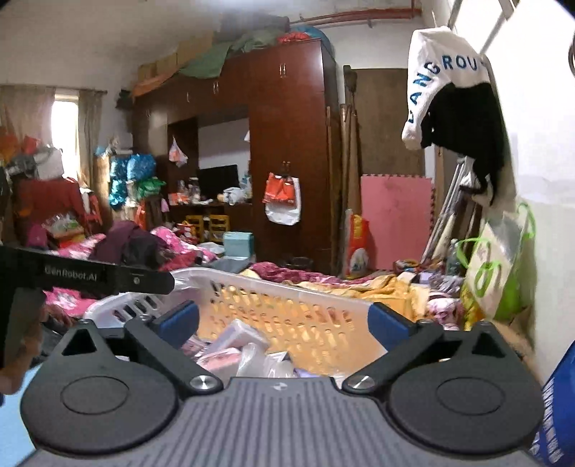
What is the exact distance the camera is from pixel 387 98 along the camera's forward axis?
234.1cm

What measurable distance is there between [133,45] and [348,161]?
11.071 feet

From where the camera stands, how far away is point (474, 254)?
777 mm

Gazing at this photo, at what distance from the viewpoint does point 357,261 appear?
2.471 m

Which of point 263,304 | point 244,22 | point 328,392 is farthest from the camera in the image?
point 244,22

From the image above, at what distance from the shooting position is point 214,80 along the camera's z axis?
2475 mm

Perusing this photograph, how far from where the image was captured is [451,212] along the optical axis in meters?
1.460

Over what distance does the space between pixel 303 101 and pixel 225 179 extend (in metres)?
1.277

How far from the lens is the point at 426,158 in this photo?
2361 millimetres

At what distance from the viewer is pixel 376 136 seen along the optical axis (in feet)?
8.121

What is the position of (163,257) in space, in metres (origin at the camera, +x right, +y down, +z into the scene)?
(-0.603, 0.088, 1.242)

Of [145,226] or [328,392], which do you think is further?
[145,226]

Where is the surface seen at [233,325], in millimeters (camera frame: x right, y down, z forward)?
(-57, 95, 284)

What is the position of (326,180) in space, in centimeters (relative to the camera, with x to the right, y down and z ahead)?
(36.3, -51.5, 228.1)

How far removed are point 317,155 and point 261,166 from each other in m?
0.557

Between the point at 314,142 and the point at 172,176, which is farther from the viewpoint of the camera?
the point at 172,176

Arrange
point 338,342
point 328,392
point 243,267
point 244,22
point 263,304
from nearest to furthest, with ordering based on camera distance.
point 328,392
point 338,342
point 263,304
point 243,267
point 244,22

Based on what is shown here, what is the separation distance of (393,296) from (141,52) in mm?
4306

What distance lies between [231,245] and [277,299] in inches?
92.75

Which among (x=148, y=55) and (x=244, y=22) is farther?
(x=148, y=55)

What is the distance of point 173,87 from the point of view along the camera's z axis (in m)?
2.694

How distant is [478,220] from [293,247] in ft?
5.497

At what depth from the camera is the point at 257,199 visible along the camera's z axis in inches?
101.36
